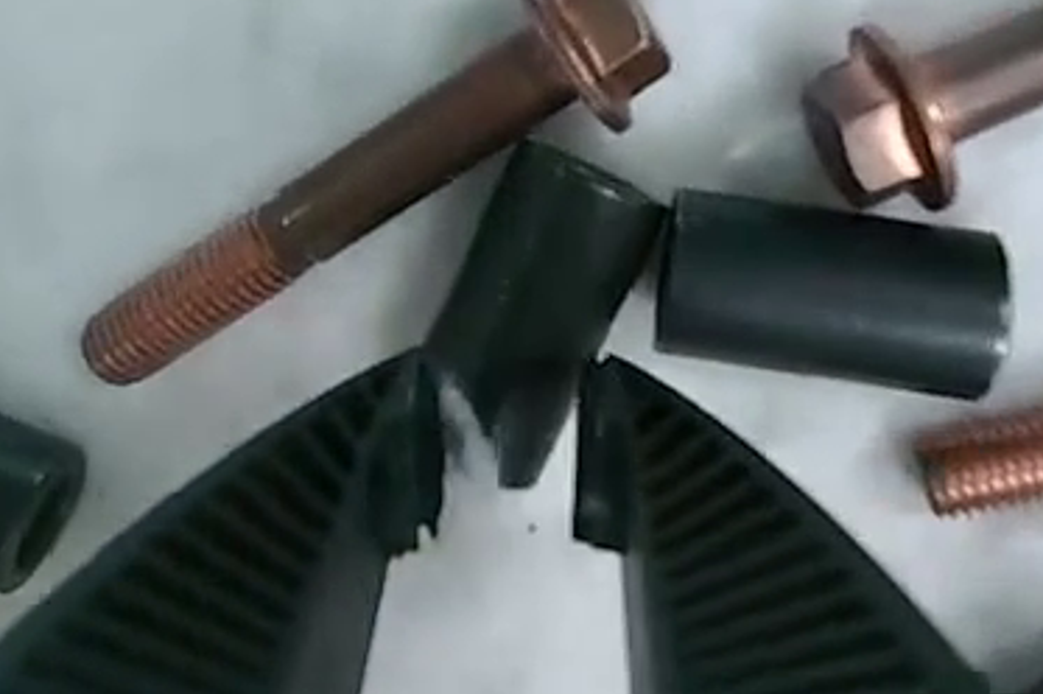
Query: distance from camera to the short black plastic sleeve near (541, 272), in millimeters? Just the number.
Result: 126
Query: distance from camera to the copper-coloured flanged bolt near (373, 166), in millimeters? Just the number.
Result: 130
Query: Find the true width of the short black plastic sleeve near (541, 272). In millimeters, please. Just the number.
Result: 16
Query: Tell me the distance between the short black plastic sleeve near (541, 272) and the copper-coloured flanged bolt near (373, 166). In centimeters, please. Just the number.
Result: 2.1
